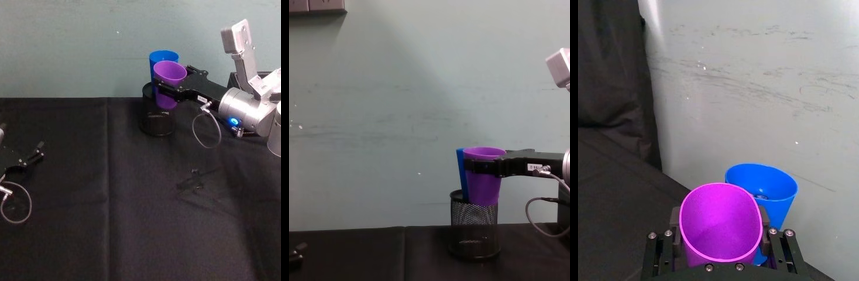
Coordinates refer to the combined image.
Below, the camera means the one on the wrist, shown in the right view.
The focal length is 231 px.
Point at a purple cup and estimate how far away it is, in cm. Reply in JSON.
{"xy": [719, 226], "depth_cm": 17.2}
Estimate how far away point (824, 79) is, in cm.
47.0
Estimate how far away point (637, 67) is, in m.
0.739
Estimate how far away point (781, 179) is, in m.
0.278
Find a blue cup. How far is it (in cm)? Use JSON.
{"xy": [766, 188], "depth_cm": 29.5}
